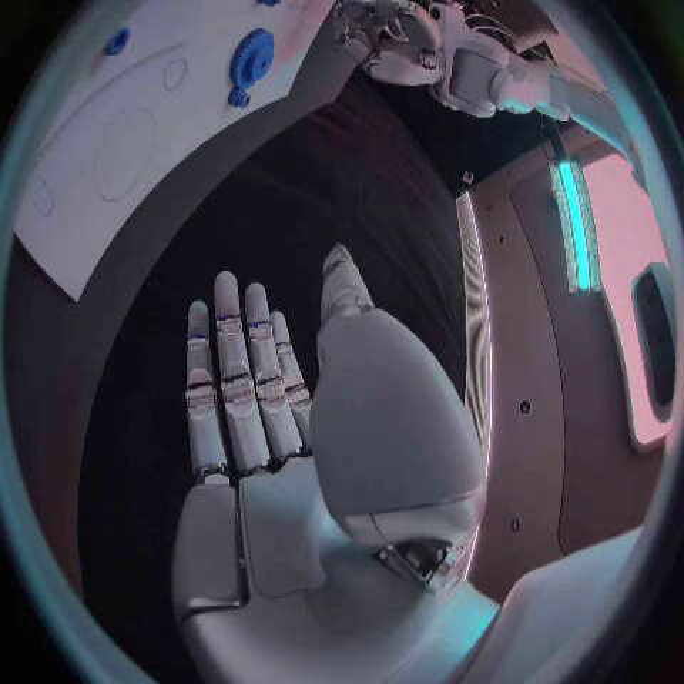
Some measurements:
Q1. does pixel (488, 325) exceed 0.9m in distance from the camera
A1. yes

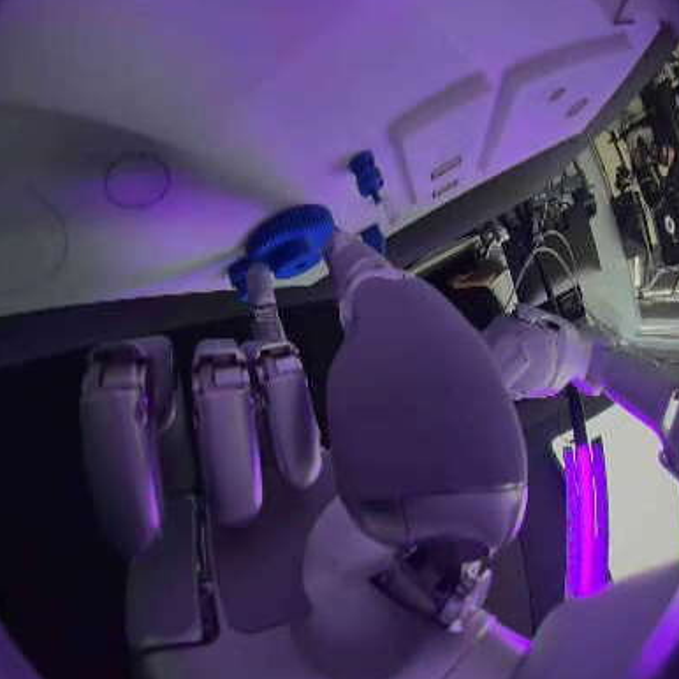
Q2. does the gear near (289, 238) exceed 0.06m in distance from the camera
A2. yes

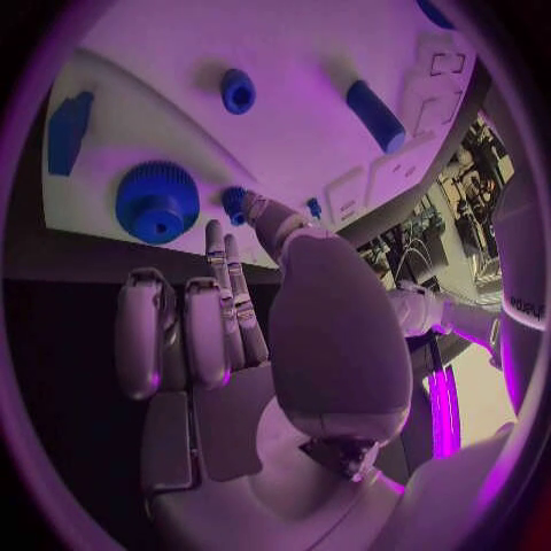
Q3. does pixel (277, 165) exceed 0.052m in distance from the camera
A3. yes

